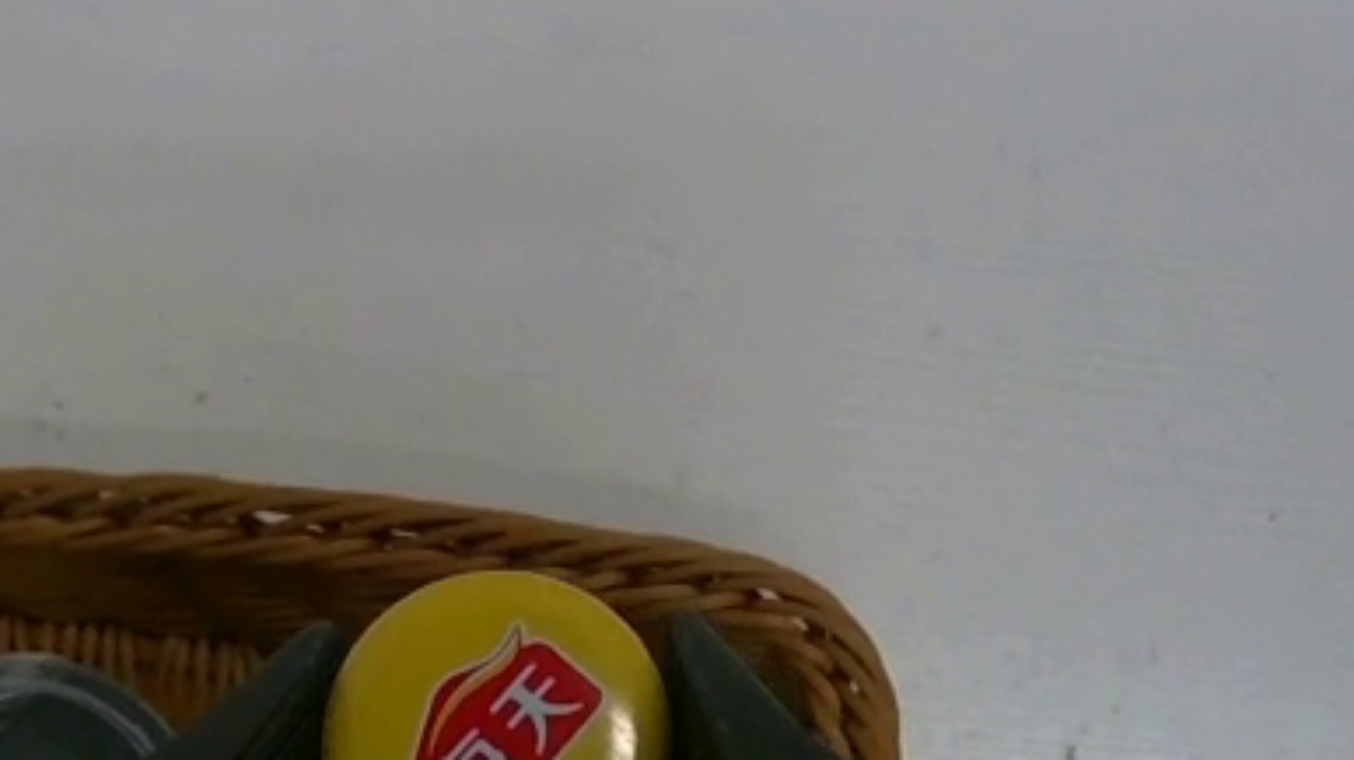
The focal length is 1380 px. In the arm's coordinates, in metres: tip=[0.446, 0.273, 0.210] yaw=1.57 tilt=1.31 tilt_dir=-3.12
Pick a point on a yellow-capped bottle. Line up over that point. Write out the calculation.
Yellow-capped bottle: at (495, 744)
Spot straight below the gripper: (506, 652)
Gap right in the picture ≈ 0.003 m
Gap up in the picture ≈ -0.017 m
Picture right, in the arm's axes = (cos(yaw), sin(yaw)) = (cos(1.57), sin(1.57)) = (0.001, 1.000)
Picture up, in the arm's axes = (-sin(yaw), cos(yaw)) = (-1.000, 0.001)
Move = gap right · picture right + gap up · picture up = 0.003 · (0.001, 1.000) + (-0.017) · (-1.000, 0.001) = (0.017, 0.003) m
Target = tip + move = (0.446, 0.273) + (0.017, 0.003) = (0.463, 0.276) m
Distance to move = √(0.017² + 0.003²) = 0.017 m
Lined up before moving (within 0.02 m)? 0.017 < 0.02, so yes
